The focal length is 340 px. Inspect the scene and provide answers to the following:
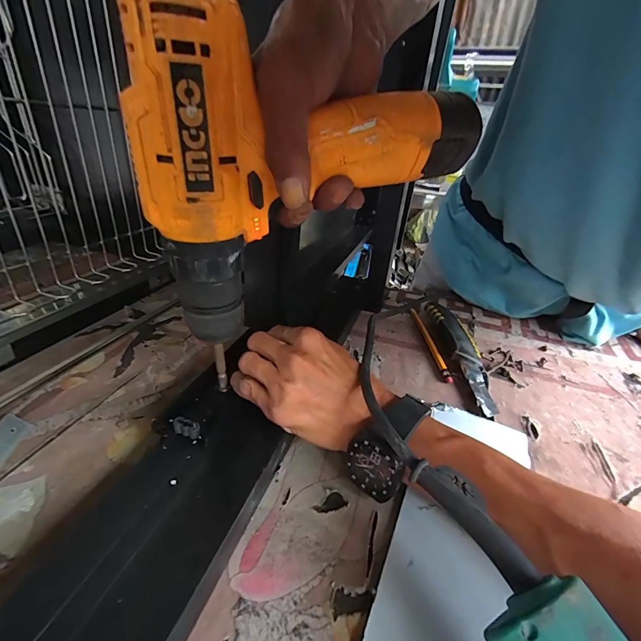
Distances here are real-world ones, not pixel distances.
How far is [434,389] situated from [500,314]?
20.6cm

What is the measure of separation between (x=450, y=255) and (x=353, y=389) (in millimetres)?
305

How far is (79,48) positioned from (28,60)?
0.363 m

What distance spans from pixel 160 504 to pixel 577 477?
29.8 centimetres

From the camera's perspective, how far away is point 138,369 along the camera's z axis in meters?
0.329

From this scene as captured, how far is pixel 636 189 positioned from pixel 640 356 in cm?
36.7

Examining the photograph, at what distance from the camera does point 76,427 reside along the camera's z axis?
267mm

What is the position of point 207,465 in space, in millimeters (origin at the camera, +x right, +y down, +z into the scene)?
(-71, 92, 218)

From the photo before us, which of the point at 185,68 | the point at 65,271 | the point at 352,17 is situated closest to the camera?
the point at 185,68

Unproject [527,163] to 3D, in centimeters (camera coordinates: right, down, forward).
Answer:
(14.2, -10.7, 23.6)

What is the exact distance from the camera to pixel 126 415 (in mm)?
281

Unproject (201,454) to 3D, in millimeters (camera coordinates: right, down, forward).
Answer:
(-78, 88, 225)

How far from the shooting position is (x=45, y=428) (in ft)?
0.862

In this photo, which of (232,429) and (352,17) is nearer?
(352,17)

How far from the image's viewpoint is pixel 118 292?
15.65 inches

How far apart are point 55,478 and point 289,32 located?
298 mm

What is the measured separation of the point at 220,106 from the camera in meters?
0.163

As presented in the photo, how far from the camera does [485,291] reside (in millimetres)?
464

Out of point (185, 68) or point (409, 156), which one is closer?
point (185, 68)

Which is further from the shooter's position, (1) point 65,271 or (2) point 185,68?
(1) point 65,271

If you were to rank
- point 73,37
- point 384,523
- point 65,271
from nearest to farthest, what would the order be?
1. point 384,523
2. point 73,37
3. point 65,271

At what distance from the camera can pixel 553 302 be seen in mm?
416

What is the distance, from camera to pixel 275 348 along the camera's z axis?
251 millimetres
